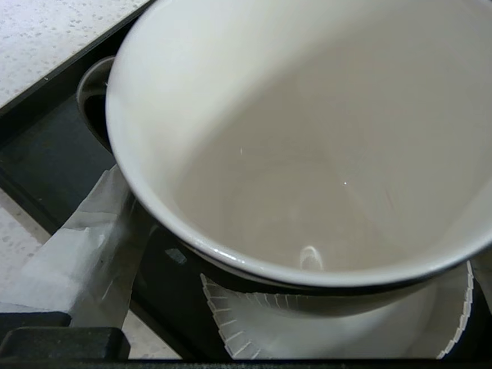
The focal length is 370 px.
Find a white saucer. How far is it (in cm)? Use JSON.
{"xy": [405, 323], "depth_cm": 14.1}
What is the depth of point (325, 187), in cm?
15.3
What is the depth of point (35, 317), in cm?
7.4
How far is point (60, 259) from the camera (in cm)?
8.6
